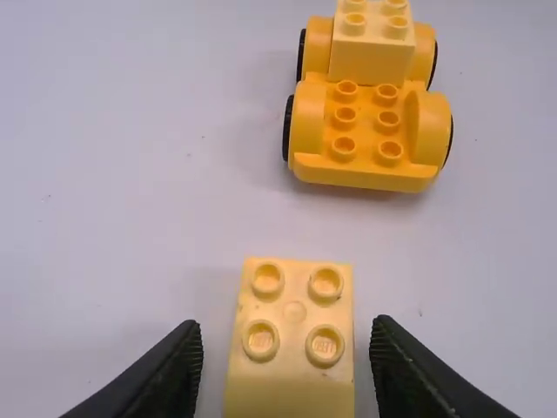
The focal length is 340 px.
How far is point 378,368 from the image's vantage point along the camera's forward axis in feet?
0.293

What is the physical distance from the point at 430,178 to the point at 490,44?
0.134 metres

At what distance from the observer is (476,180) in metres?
0.142

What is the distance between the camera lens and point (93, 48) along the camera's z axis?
0.194 metres

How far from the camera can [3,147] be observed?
153 millimetres

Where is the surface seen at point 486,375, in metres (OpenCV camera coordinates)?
(0.061, 0.050, 0.102)

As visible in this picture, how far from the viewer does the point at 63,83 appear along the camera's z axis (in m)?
0.177

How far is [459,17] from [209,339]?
0.234 meters

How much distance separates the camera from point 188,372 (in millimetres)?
79

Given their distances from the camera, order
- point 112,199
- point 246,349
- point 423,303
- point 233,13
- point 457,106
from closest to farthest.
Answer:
point 246,349
point 423,303
point 112,199
point 457,106
point 233,13

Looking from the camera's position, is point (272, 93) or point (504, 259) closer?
point (504, 259)

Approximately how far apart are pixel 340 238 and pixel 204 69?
4.81 inches

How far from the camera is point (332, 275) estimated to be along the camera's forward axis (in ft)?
0.311

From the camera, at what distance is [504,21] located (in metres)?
0.209

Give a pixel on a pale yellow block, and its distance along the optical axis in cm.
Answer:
(370,54), 13.3 cm

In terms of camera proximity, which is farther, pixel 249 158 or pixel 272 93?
pixel 272 93

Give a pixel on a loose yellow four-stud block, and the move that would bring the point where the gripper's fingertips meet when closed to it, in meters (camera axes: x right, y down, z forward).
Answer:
[295,379], offset (0.002, 0.006, -0.012)

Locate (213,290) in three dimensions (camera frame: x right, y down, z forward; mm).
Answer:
(-25, 27, 117)
